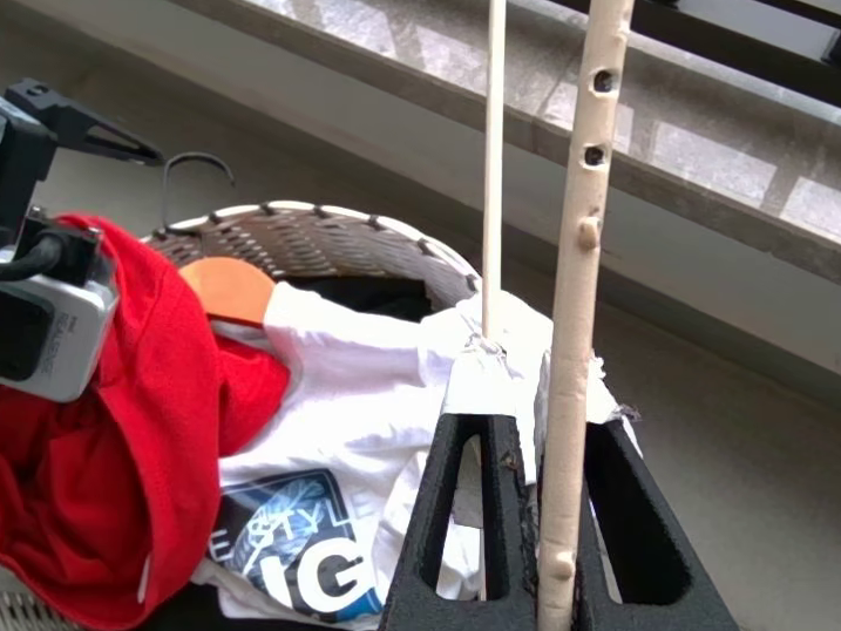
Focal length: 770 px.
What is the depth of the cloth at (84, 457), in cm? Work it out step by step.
Physical span ~ 17.8 cm
Edges: (10, 571), (192, 295)
Span in the image = sqrt((192 - 10)**2 + (571 - 295)**2) = 331 px
Depth = focal length * physical span / span in the image = 770 * 17.8 / 331 = 41.4 cm
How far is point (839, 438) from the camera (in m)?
0.740
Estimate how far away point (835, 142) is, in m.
0.531
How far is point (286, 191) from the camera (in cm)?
91.9
